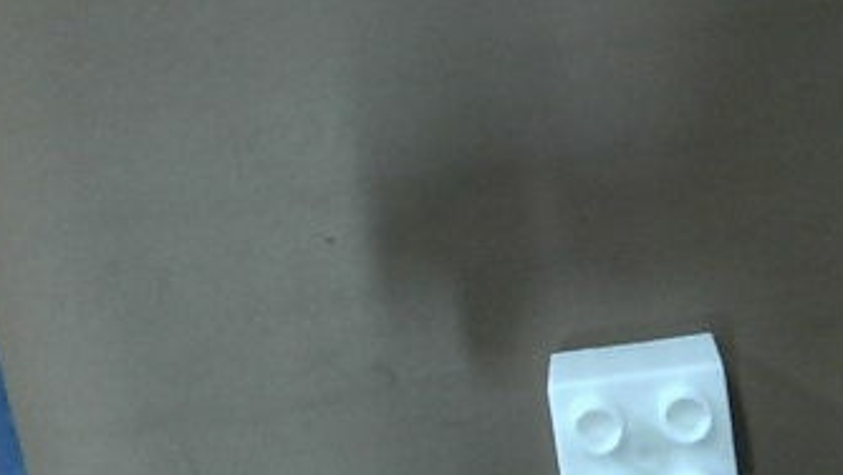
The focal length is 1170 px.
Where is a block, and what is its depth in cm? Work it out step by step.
Location: (642, 428)
Opposite edges: (555, 453), (730, 430)
Span in pixels = sqrt((730 - 555)^2 + (453 - 430)^2) = 177 px
Real span ≈ 3.1 cm
Depth = focal length * real span / span in pixels = 1170 * 3.1 / 177 = 20.5 cm
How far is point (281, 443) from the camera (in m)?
0.224
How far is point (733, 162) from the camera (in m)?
0.213
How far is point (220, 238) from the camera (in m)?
0.216
